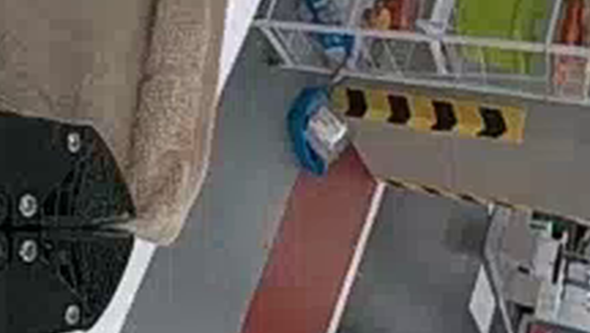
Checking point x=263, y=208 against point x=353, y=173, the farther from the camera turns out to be point x=353, y=173.
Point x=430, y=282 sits 4.6m from the camera.
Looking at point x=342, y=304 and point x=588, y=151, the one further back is point x=342, y=304.
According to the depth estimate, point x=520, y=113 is 2.1m from the camera.
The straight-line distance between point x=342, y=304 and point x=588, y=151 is 1.5m.
